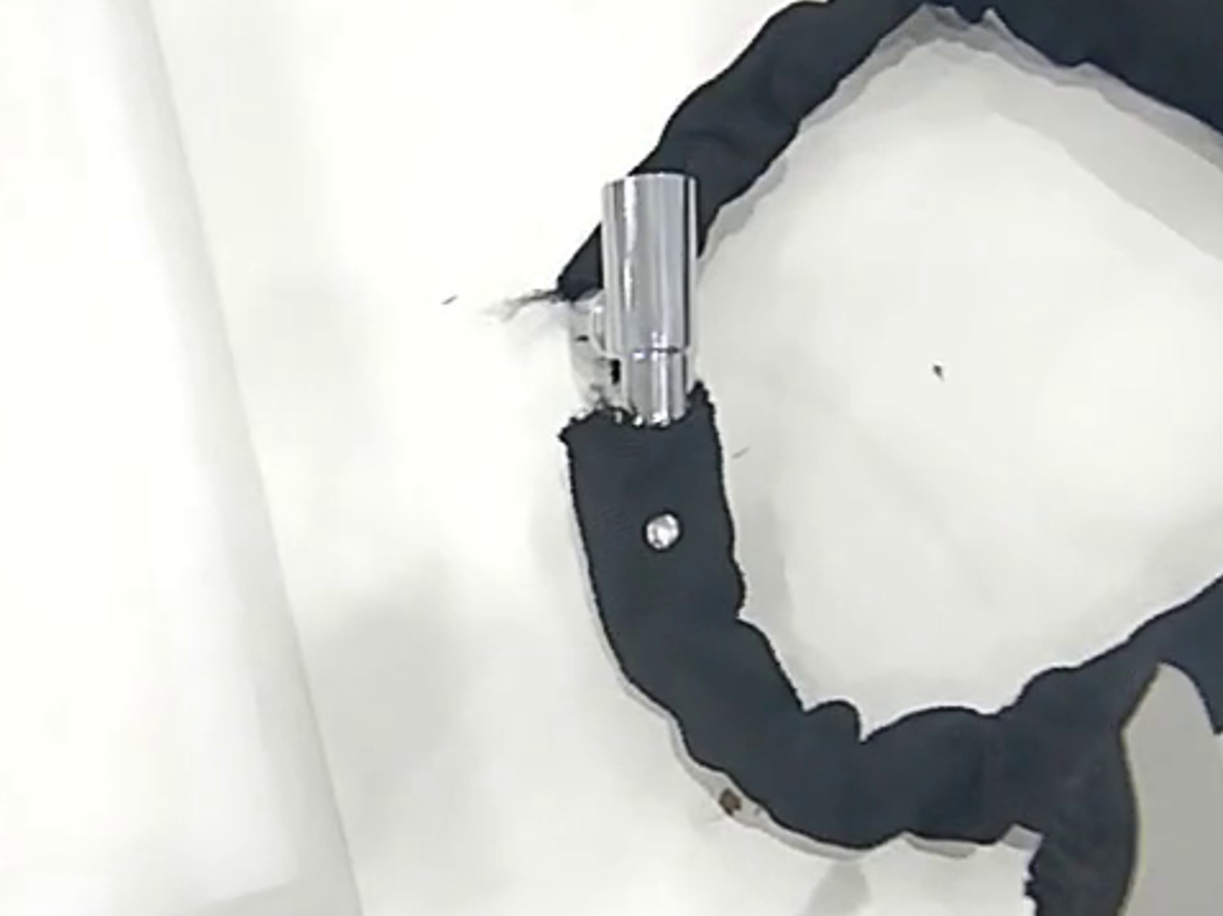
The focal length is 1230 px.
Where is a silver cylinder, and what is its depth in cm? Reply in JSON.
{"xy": [643, 331], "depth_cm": 24.1}
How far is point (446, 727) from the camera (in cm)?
25.1
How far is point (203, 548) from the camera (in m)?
0.233
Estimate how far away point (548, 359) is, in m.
0.278
